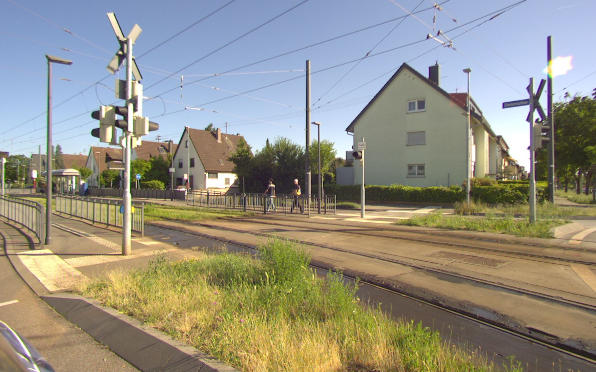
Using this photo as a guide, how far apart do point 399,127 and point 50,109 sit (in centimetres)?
2684

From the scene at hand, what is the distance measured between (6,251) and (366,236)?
8.69 m

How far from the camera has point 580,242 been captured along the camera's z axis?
8.36 metres

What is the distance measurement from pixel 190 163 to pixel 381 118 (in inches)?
1205

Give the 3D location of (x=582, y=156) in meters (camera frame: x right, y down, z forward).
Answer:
(31.44, -3.15, 37.81)

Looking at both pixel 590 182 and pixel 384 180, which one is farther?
pixel 590 182

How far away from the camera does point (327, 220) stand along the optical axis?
47.1ft

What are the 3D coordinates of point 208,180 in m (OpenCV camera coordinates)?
(-12.88, -0.82, 48.29)

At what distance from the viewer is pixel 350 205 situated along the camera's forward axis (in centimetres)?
2303

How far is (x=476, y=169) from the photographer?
1197 inches

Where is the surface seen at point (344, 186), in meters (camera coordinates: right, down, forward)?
(3.86, -0.01, 28.10)

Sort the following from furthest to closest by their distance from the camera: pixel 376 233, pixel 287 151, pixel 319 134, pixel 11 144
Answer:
1. pixel 11 144
2. pixel 287 151
3. pixel 319 134
4. pixel 376 233

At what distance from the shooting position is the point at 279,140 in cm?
3338

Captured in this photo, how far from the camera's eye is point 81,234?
398 inches

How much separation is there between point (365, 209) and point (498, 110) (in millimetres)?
11791

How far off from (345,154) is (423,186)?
26.6 ft

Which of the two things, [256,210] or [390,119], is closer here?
[256,210]

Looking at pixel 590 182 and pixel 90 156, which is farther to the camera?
pixel 90 156

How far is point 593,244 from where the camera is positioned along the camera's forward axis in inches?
317

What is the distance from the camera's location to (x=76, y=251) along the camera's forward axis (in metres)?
7.42

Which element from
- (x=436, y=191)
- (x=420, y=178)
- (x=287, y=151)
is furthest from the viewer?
(x=287, y=151)

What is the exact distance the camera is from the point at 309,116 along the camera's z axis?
25903 mm

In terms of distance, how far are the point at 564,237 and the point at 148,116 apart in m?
10.8
